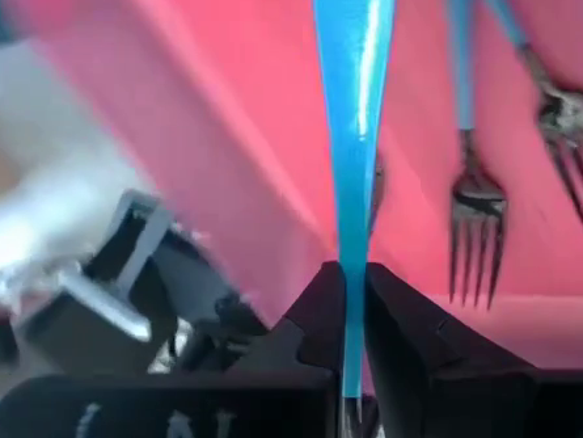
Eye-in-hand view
Which of these two is further from the camera: the spot at pixel 431,425, the spot at pixel 216,156?
[A] the spot at pixel 431,425
[B] the spot at pixel 216,156

B

Need depth of the spot at pixel 567,131 from the camera.
[A] 9 cm
[B] 15 cm
[C] 40 cm
[D] 24 cm

B

How far does the camera sit from the spot at pixel 562,295?
[A] 91 cm
[B] 33 cm
[C] 55 cm
[D] 20 cm

D

I'd like to know which is nearer the camera: the spot at pixel 12,146 or the spot at pixel 484,150.
[A] the spot at pixel 484,150
[B] the spot at pixel 12,146

A

I want to know how far the spot at pixel 392,117 is from the camera.
[A] 19 cm
[B] 32 cm

A

